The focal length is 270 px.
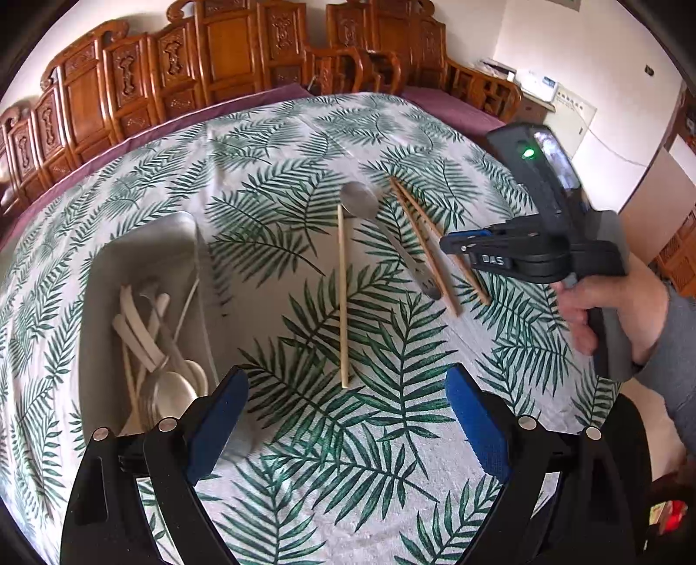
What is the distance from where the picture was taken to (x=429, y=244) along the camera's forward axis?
270 mm

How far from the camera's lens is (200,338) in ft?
0.642

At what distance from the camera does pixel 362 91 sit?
24.16 inches

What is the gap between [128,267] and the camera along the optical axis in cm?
20.5

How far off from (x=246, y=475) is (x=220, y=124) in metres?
0.588

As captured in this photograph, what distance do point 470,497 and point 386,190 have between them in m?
0.336

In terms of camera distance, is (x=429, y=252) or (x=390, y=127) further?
(x=390, y=127)

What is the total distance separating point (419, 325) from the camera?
8.62 inches

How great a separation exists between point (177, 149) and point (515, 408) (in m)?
0.630

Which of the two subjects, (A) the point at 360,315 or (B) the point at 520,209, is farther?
(B) the point at 520,209

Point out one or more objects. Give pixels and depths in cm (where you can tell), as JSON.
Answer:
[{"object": "pale chopstick", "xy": [342, 296], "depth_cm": 22.4}, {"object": "white tray", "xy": [144, 244], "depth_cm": 20.1}, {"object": "metal spoon", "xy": [383, 226], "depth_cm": 27.4}, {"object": "fork", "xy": [150, 404]}]

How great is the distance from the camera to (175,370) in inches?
6.43

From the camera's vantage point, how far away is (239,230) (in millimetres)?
263

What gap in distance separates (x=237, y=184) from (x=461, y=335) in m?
0.315

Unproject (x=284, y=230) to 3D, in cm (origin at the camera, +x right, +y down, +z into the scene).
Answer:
(-6.5, -6.8, 26.6)

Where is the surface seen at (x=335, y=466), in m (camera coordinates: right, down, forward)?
(-0.008, 0.116, 0.156)

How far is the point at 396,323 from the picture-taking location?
21.8cm

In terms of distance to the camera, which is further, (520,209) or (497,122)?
(497,122)
